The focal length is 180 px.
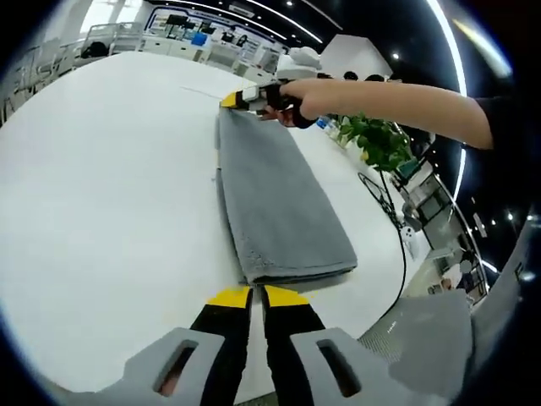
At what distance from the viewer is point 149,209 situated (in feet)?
0.466

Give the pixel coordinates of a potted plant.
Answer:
(372,145)

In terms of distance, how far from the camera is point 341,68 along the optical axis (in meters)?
2.416

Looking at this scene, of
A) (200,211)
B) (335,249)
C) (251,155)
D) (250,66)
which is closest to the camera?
(200,211)

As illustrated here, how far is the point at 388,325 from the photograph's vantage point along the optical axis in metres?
0.200

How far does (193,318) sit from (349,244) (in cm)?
21.8

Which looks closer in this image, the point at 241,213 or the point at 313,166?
the point at 241,213

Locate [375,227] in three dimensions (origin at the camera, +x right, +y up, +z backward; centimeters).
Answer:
(30.0, -5.7, -41.8)

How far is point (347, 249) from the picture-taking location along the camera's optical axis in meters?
0.223

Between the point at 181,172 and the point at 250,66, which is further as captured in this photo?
the point at 250,66

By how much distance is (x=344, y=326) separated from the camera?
16.8cm

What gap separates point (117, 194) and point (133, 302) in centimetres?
10.0

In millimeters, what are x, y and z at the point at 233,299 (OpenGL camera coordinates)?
(-17, -51, -88)

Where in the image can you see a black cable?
(390, 222)

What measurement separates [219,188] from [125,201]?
0.360 ft

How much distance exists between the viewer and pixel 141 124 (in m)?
0.201

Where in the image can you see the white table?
(101, 203)

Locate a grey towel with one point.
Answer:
(274, 199)

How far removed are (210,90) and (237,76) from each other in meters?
0.543

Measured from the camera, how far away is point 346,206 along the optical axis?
0.378m

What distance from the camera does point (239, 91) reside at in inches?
10.78
